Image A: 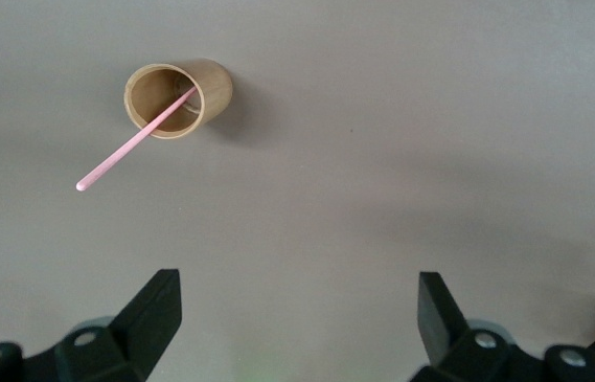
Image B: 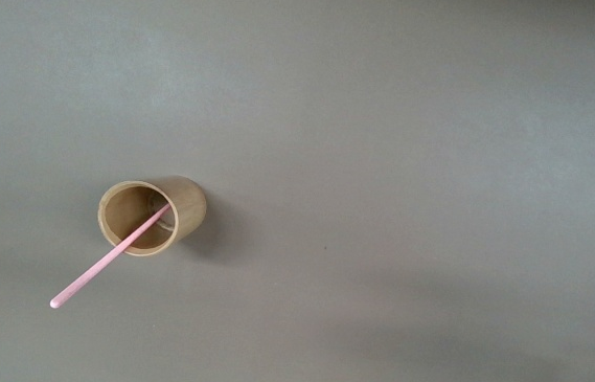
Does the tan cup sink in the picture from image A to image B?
Yes.
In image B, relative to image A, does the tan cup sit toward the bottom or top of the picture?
Bottom.
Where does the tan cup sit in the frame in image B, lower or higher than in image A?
Lower.
